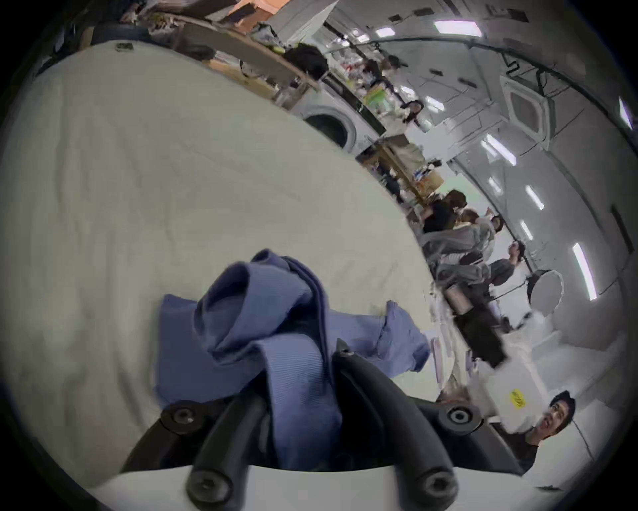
Let me know how far beyond point (162, 276) point (372, 104) sits along the viewing direction.
A) 78.0 centimeters
B) 49.6 centimeters
C) 31.5 centimeters
D) 122.9 centimeters
-> A
So how far away from us is point (480, 228) in this picture?
A) 60.1 centimeters
B) 113.3 centimeters
C) 213.5 centimeters
-> B
Estimate how far from the lens point (388, 294) is.
A) 43.8 centimeters
B) 193.4 centimeters
C) 92.1 centimeters
-> A
what is distance of point (305, 233) to the camera
A) 30.9 centimeters
B) 67.9 centimeters
C) 45.8 centimeters
-> A
Compared with point (300, 168), is point (169, 277) farther from the camera?
A) Yes
B) No
-> B
